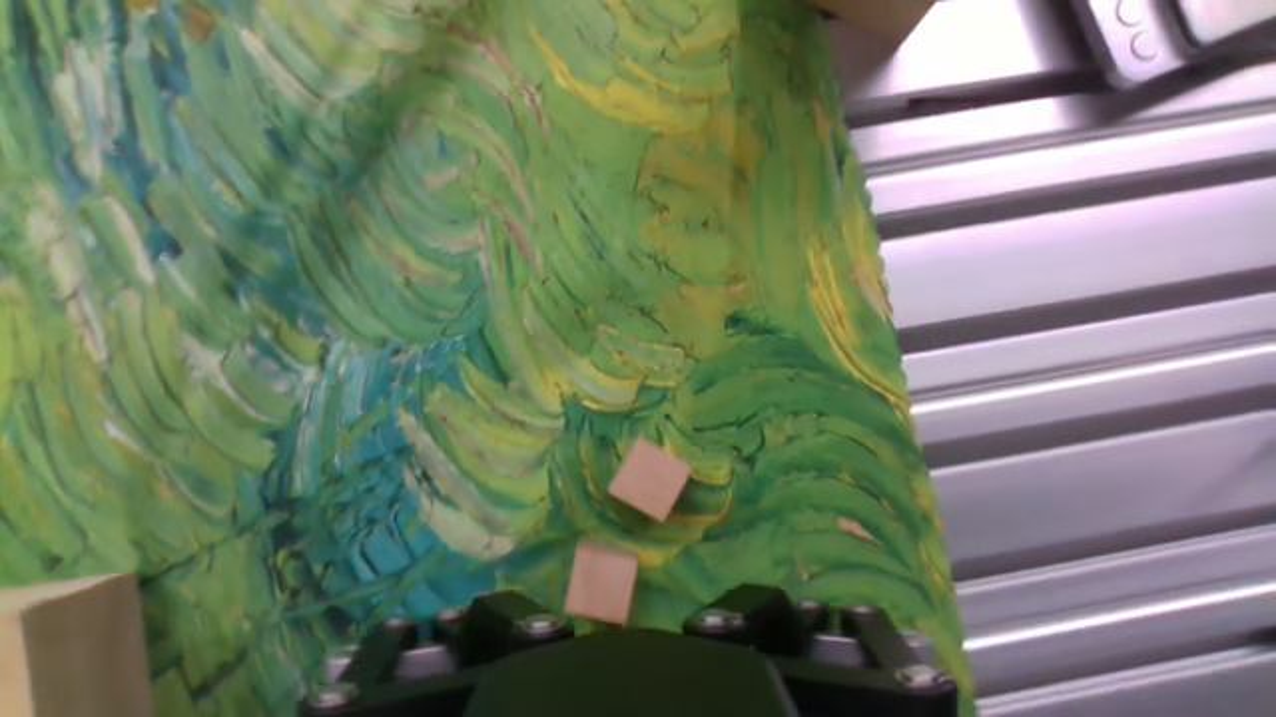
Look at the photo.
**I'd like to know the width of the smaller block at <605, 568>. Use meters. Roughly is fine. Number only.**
0.02

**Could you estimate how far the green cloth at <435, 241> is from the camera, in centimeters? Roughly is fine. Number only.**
31

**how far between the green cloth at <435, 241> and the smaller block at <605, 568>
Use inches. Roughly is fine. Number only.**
5

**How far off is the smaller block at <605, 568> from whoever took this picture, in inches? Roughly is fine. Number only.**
11

